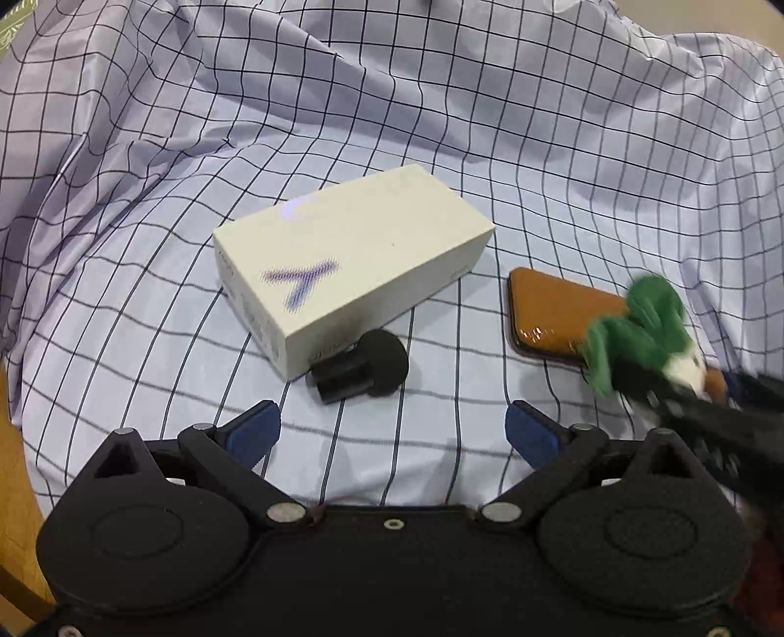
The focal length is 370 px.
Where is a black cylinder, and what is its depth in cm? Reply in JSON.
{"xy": [360, 368], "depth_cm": 20.2}
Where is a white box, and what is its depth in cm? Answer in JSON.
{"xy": [353, 264], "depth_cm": 20.5}
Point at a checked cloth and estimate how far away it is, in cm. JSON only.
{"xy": [392, 122], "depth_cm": 37.4}
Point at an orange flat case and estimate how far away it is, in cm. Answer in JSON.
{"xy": [553, 313], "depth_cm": 26.1}
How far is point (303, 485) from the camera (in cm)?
17.4
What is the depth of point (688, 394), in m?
0.13
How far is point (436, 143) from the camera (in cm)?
39.1
